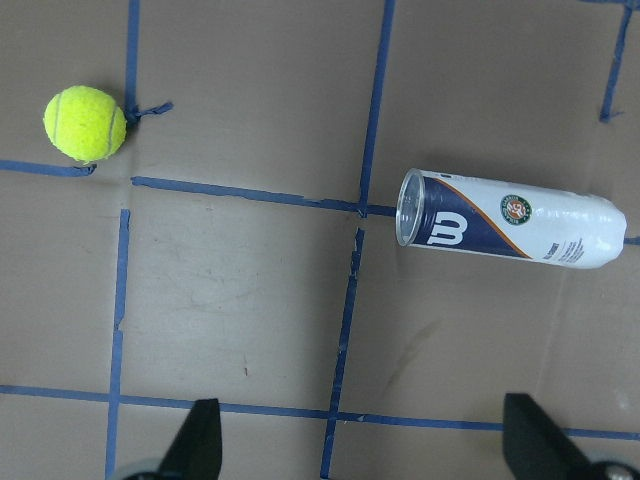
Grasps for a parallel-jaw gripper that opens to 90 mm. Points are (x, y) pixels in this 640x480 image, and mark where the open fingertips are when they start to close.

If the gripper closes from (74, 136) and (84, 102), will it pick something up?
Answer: No

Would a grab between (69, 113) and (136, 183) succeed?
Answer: No

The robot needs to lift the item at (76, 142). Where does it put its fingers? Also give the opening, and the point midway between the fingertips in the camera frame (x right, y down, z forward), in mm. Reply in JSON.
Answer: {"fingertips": [[89, 175], [94, 75]], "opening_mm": 89, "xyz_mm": [-212, -103, 420]}

